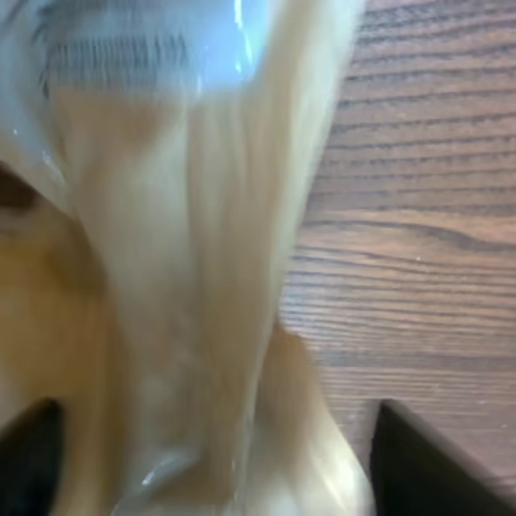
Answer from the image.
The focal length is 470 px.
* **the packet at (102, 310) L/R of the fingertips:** left
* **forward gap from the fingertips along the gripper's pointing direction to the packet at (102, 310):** 7.9 centimeters
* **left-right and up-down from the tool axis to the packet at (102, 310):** 4.0 centimeters to the left, 2.2 centimeters down
